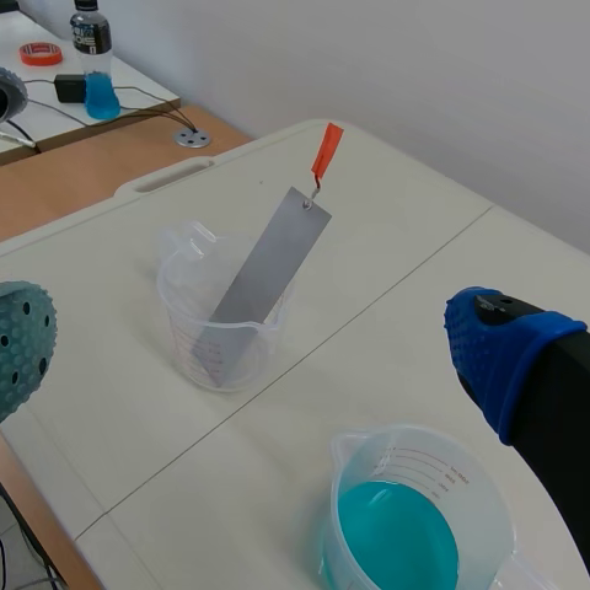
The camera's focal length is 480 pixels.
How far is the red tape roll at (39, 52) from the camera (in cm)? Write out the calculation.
Actual size ≈ 9.5 cm
Edges: (19, 54), (62, 54)
Size in pixels = 62 - 19 = 43 px
Distance from the camera = focal length · actual size / size in pixels = 480 · 9.5 / 43 = 106.0 cm
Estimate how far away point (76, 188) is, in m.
0.83
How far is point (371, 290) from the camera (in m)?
0.45
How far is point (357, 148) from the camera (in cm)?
62.4
